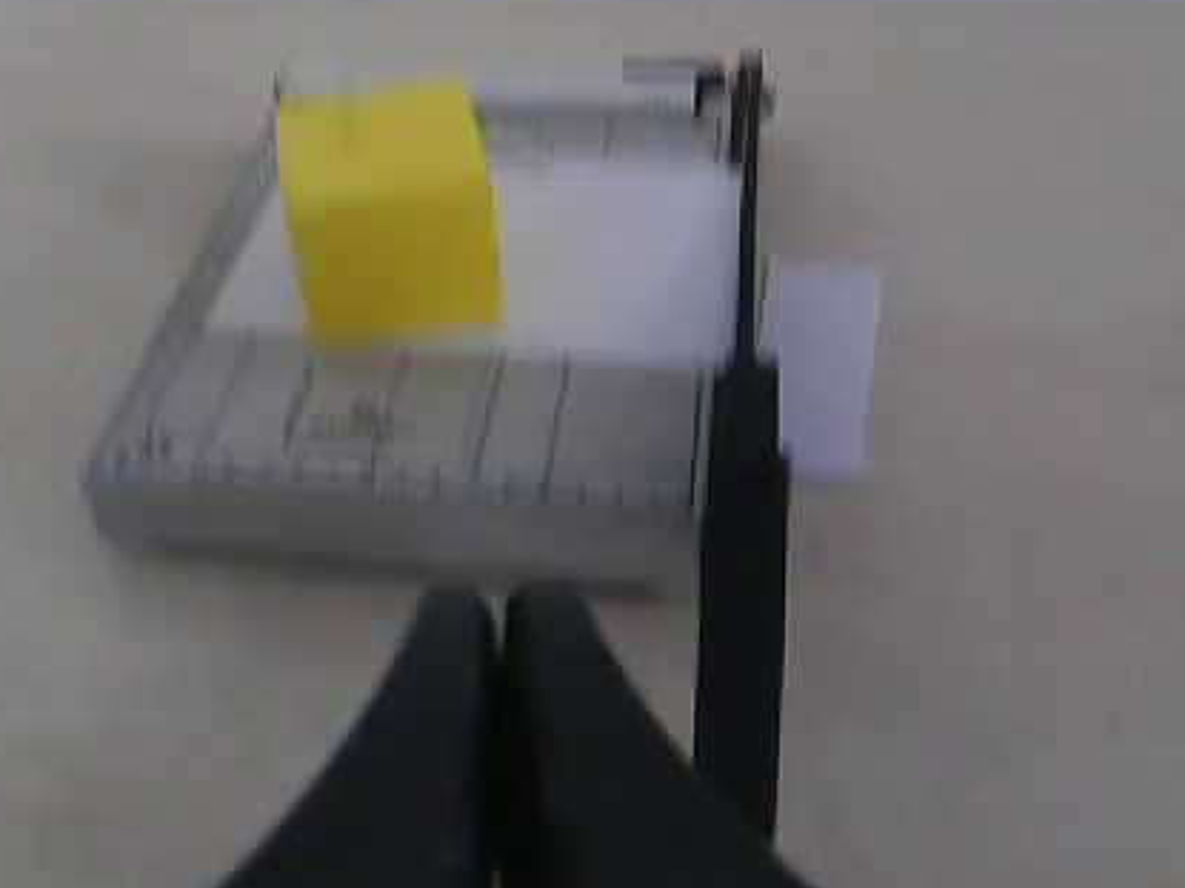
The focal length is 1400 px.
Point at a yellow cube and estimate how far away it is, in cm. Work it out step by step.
Pixel: (384, 169)
Endpoints: (374, 91), (407, 332)
Size in the image = √((407 − 374)² + (332 − 91)²) = 243 px
True size ≈ 7.6 cm
Distance from the camera = focal length × true size ÷ size in the image = 1400 × 7.6 ÷ 243 = 43.8 cm
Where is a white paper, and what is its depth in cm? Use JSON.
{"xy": [823, 309], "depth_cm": 48.7}
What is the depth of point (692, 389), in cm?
40.8
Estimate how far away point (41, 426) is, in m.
0.47
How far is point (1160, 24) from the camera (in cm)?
61.6
